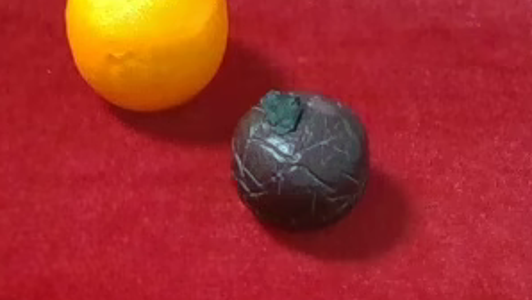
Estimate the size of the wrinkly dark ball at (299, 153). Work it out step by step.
Real size ≈ 5.7 cm
Edge pixels: (299, 93), (299, 229)
Apparent size = 229 − 93 = 136 px
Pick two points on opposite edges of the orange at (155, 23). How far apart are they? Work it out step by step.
Real size ≈ 7.1 cm
Edge pixels: (66, 23), (227, 23)
Apparent size = 227 − 66 = 161 px
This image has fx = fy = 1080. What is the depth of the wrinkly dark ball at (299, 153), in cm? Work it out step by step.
Distance from the camera = focal length × real size / apparent size = 1080 × 5.7 / 136 = 45.3 cm
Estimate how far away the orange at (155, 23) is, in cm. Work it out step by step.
Distance from the camera = focal length × real size / apparent size = 1080 × 7.1 / 161 = 47.6 cm
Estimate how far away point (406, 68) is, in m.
0.54
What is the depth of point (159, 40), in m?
0.46
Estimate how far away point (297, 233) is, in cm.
47.1
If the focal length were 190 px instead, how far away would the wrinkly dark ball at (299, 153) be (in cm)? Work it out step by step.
Distance from the camera = focal length × real size / apparent size = 190 × 5.7 / 136 = 8.0 cm
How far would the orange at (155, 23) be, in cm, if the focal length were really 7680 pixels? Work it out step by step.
Distance from the camera = focal length × real size / apparent size = 7680 × 7.1 / 161 = 338.7 cm
